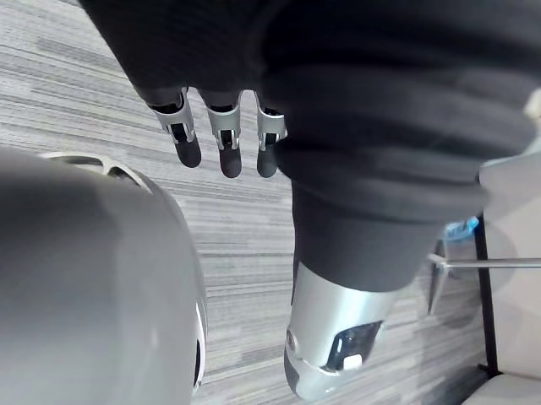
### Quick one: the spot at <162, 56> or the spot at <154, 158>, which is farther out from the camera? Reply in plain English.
From the camera's viewpoint, the farther of the spot at <154, 158> and the spot at <162, 56> is the spot at <154, 158>.

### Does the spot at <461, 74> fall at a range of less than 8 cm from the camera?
Yes.

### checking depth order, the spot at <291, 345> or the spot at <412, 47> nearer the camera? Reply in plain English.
Between the spot at <291, 345> and the spot at <412, 47>, the one more in the foreground is the spot at <412, 47>.

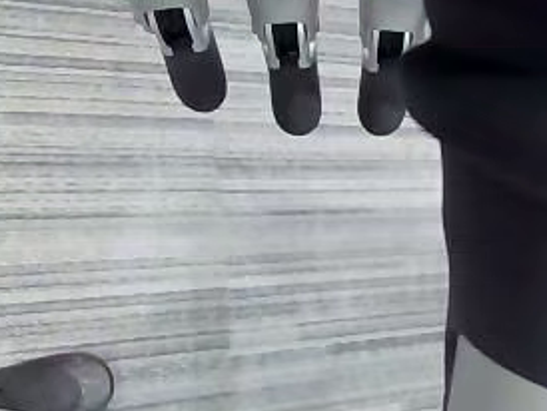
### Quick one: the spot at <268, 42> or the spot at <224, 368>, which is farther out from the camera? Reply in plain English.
From the camera's viewpoint, the farther of the spot at <224, 368> and the spot at <268, 42> is the spot at <224, 368>.

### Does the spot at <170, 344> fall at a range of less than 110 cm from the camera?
Yes.

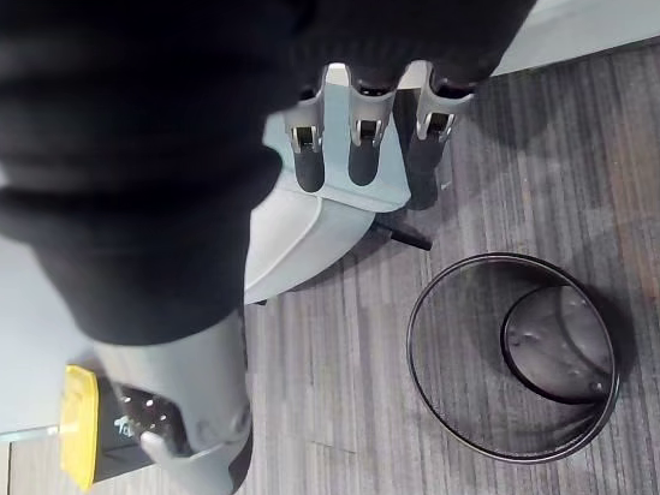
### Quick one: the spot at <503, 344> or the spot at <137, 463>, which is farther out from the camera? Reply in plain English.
From the camera's viewpoint, the farther of the spot at <137, 463> and the spot at <503, 344> is the spot at <137, 463>.

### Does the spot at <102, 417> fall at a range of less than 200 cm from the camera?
Yes.

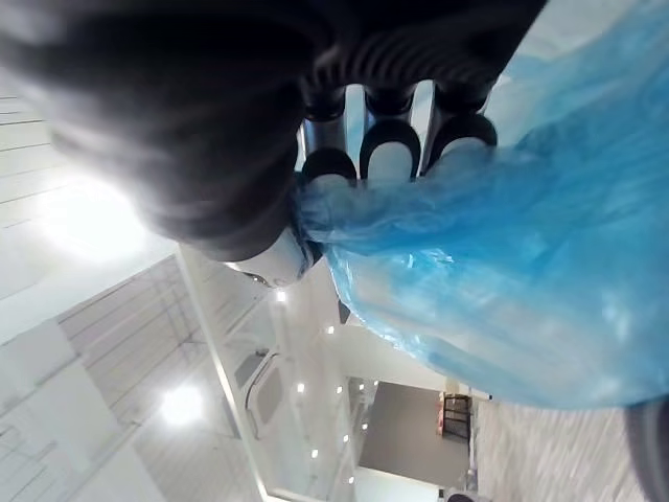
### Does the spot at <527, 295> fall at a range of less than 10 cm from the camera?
Yes.

